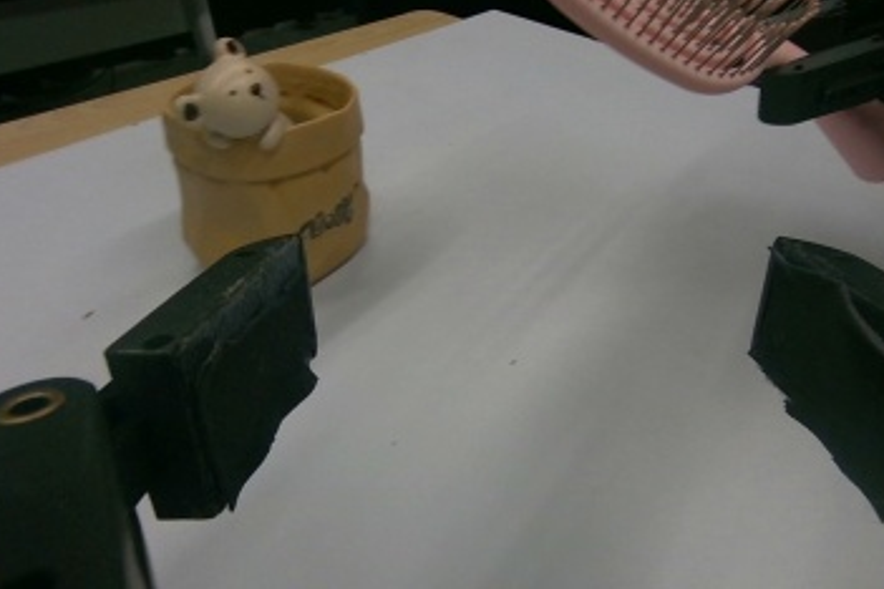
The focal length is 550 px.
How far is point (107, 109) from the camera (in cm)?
40.0
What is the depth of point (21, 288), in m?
0.237
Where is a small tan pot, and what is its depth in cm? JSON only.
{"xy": [260, 192], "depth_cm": 20.9}
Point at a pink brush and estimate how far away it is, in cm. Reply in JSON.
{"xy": [703, 33], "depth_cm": 18.1}
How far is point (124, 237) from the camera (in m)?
0.268
